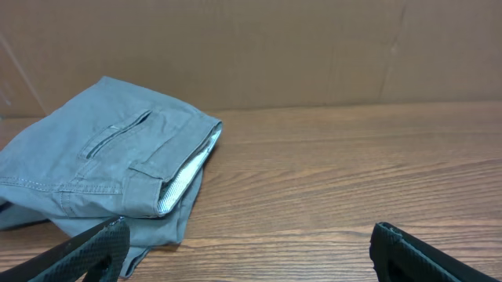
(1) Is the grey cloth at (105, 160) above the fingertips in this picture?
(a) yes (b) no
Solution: (a)
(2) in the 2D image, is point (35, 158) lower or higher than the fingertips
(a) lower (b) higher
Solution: (b)
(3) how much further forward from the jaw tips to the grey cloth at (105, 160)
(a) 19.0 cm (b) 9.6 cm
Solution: (a)
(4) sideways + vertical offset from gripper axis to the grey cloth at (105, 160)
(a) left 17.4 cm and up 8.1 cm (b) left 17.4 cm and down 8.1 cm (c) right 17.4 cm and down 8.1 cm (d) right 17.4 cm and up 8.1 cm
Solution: (b)
